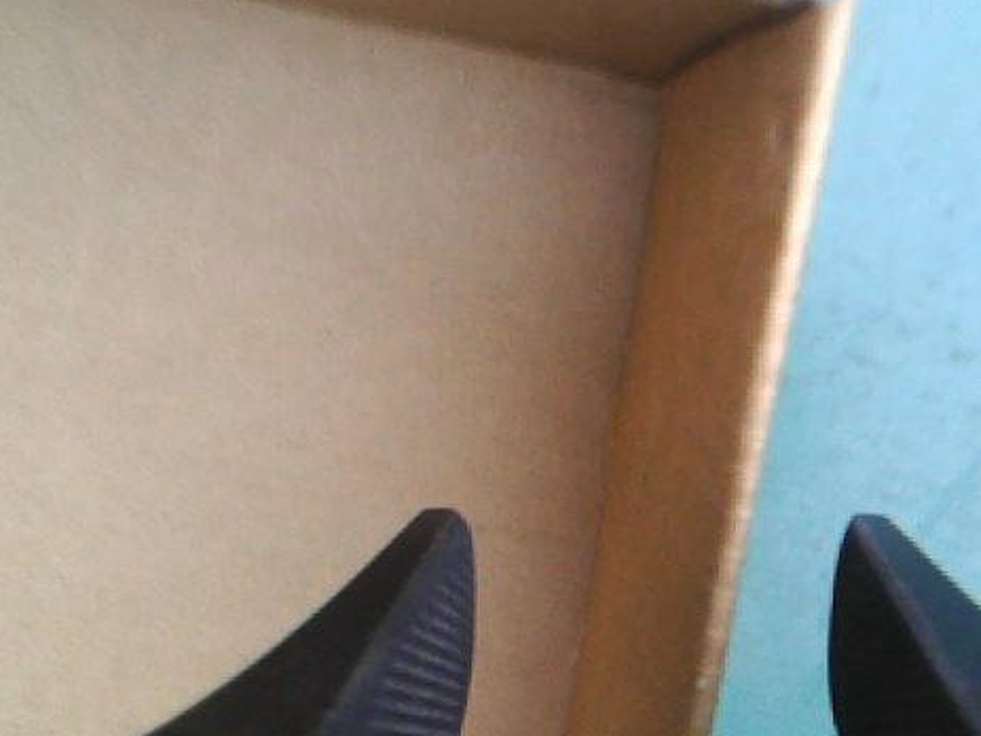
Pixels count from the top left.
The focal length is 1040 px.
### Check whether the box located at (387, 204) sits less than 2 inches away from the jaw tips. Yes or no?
no

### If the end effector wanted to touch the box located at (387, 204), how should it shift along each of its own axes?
left: 2.0 inches, up: 0.8 inches, forward: 3.8 inches

